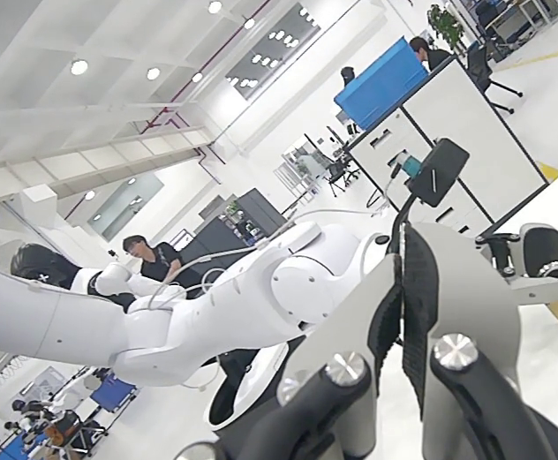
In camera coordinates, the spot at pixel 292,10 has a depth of 20 feet.
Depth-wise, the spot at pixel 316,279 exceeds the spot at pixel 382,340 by 1 foot.
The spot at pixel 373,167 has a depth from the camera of 7 feet.
